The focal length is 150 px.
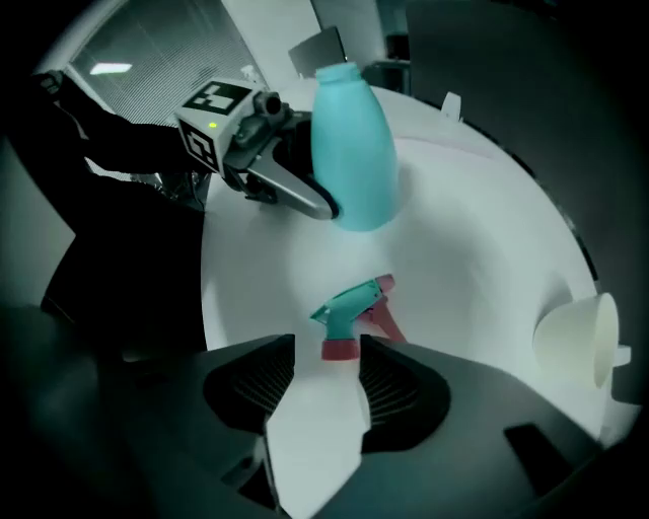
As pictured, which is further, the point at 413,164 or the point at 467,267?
the point at 413,164

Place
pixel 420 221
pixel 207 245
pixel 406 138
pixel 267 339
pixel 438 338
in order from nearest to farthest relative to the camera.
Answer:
1. pixel 267 339
2. pixel 438 338
3. pixel 420 221
4. pixel 406 138
5. pixel 207 245

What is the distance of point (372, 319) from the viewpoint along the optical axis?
129mm

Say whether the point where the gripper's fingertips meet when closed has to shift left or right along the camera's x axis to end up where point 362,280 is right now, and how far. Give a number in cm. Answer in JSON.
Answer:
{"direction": "right", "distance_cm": 4.2}

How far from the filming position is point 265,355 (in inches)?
2.44

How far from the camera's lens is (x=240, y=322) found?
171 millimetres

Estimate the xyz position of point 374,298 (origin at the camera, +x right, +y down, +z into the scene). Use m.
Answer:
(0.043, 0.034, 0.129)

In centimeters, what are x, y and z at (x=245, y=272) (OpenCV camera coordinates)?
(-10.8, 1.6, 19.4)

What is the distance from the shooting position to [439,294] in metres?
0.12

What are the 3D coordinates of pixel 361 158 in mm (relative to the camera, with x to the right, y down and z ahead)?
(26, -75, 99)

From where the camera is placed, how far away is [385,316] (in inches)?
5.02

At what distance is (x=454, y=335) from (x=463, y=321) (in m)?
0.01

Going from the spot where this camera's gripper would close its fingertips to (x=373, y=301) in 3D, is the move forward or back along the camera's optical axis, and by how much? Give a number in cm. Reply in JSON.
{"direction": "forward", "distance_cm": 2.2}

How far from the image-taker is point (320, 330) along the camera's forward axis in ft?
0.46

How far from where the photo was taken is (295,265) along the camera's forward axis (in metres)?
0.17

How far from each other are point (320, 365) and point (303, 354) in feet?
0.07

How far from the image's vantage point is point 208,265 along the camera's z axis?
0.741ft

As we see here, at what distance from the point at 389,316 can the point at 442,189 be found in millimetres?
167

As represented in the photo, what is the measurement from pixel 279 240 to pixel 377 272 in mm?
126

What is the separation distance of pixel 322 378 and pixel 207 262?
0.834 ft

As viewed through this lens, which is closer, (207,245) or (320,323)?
(320,323)

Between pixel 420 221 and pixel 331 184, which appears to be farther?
pixel 420 221

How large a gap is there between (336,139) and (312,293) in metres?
0.14

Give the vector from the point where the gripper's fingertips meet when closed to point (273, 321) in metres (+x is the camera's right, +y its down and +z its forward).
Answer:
(-0.052, 0.016, 0.053)

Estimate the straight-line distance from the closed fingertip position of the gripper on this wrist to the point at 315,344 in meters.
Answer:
0.04

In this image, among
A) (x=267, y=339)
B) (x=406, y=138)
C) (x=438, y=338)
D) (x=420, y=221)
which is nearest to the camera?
(x=267, y=339)

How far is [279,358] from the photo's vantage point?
0.07 m
